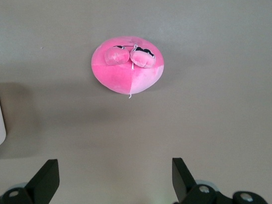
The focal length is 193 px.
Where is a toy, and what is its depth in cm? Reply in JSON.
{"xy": [127, 67], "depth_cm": 43.3}
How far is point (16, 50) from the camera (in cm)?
57.5
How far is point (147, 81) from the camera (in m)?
0.47
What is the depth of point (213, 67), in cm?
57.1
